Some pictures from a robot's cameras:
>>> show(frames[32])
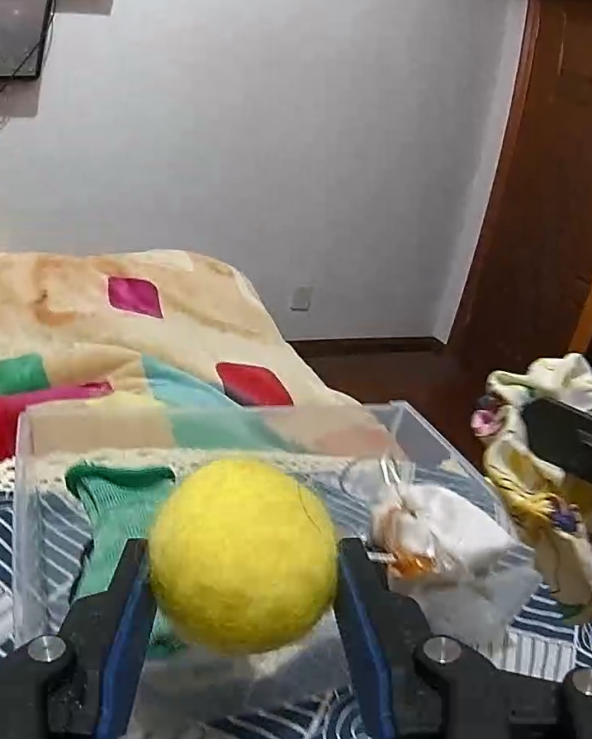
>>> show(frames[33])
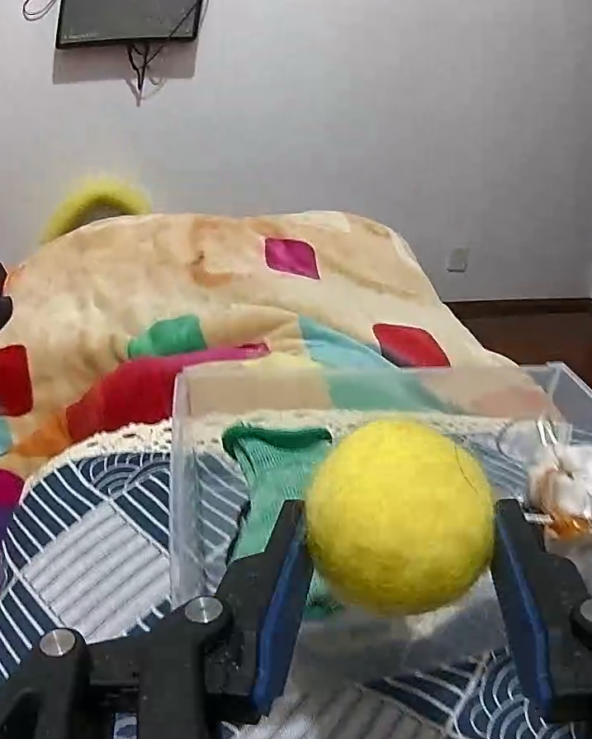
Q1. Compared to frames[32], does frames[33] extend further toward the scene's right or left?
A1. left

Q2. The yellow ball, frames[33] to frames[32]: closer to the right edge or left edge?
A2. left edge

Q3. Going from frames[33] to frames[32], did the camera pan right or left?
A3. right

